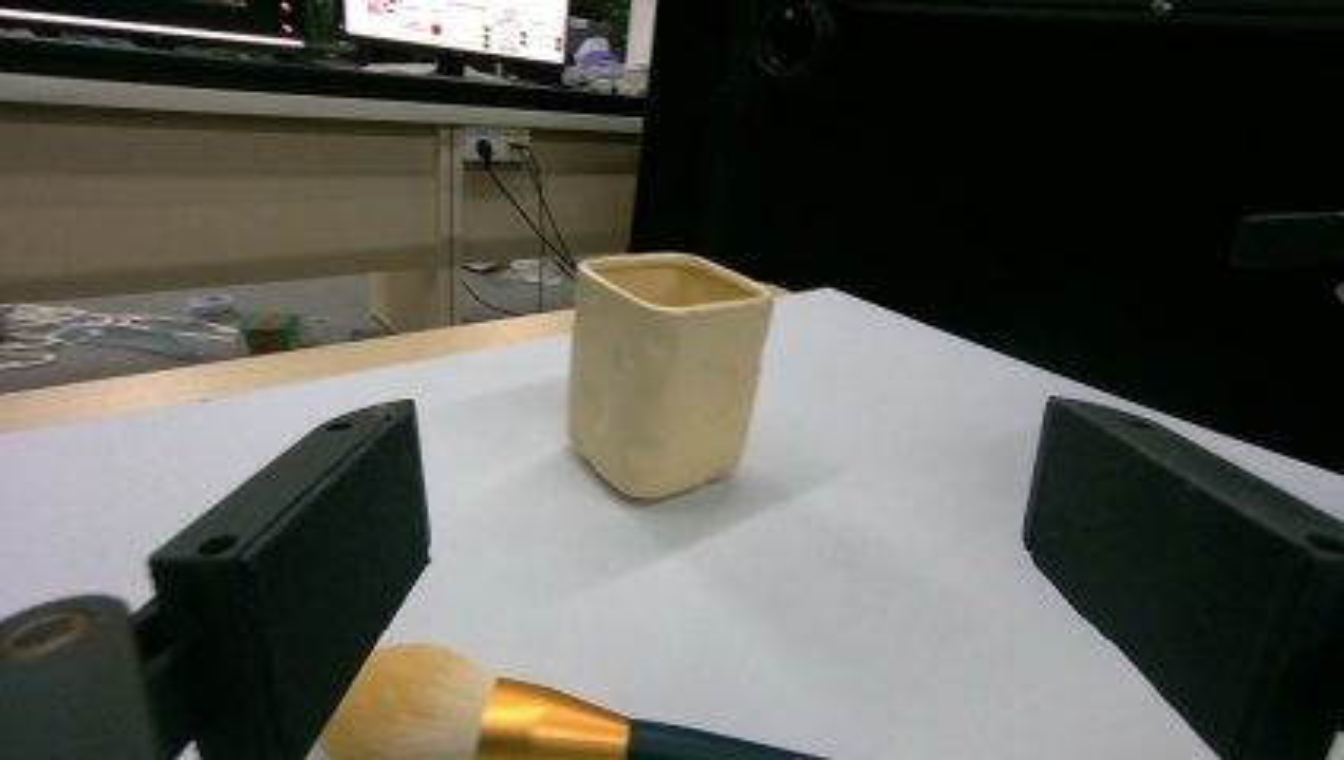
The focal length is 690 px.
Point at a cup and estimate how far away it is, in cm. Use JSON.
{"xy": [673, 368], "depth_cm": 31.6}
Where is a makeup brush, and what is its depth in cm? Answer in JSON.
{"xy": [426, 707], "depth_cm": 21.2}
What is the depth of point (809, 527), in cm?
36.4
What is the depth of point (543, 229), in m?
1.874
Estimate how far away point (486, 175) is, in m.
1.714
